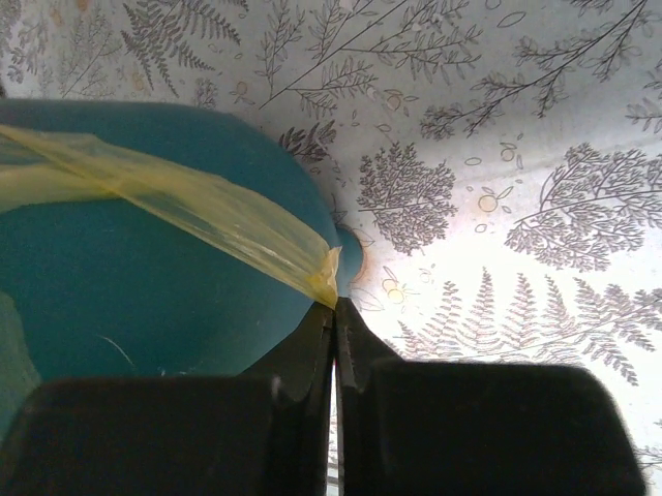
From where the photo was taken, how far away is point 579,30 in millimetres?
163

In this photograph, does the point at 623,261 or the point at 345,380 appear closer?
the point at 345,380

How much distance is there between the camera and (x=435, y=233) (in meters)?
0.22

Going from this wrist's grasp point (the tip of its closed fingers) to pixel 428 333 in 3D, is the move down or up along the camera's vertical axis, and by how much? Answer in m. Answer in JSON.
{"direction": "down", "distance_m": 0.030}

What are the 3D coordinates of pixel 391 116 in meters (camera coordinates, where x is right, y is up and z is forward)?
(0.032, 0.074, 0.215)

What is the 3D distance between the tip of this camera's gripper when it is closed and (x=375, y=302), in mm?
115

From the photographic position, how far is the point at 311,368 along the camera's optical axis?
8.1 centimetres

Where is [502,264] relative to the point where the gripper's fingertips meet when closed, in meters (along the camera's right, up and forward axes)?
(0.089, 0.013, 0.060)

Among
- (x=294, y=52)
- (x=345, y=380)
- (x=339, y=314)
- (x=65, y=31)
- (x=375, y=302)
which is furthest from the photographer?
(x=65, y=31)

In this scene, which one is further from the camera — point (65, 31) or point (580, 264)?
point (65, 31)

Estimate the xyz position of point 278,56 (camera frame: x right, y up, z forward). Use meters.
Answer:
(-0.032, 0.117, 0.237)

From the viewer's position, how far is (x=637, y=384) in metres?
0.19

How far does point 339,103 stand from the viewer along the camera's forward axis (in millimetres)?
227

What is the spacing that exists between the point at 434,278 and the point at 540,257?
0.06 meters

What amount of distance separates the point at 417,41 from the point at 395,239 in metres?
0.10

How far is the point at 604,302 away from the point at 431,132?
118 mm

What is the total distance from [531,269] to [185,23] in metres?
0.26

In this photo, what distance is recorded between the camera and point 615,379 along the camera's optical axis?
0.649 ft

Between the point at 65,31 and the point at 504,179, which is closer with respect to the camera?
the point at 504,179

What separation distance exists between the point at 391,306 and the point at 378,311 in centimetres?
1.1

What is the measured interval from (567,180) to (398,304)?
0.379 feet

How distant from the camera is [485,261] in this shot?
0.21m

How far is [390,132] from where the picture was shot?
0.715 ft

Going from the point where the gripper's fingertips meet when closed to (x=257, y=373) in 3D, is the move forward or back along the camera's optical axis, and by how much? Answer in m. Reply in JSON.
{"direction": "back", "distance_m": 0.071}

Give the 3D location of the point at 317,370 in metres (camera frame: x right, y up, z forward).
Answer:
(-0.003, -0.023, 0.081)

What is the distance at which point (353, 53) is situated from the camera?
214 mm

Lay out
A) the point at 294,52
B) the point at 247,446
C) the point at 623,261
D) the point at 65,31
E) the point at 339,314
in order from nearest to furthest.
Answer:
1. the point at 247,446
2. the point at 339,314
3. the point at 623,261
4. the point at 294,52
5. the point at 65,31
